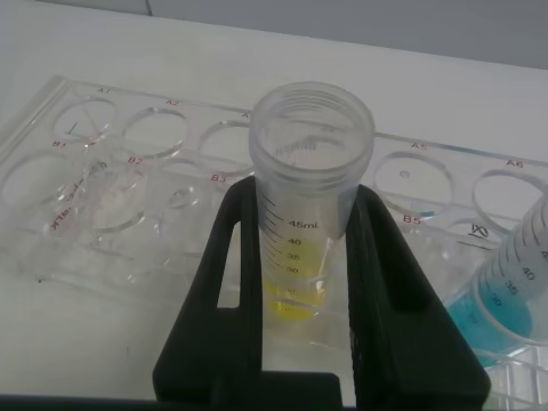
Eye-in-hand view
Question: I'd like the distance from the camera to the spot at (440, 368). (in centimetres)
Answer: 6.8 cm

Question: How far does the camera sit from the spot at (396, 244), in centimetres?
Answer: 9.5 cm

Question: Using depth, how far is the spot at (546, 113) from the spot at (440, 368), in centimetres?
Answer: 27.7 cm

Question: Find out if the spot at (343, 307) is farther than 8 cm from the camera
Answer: yes

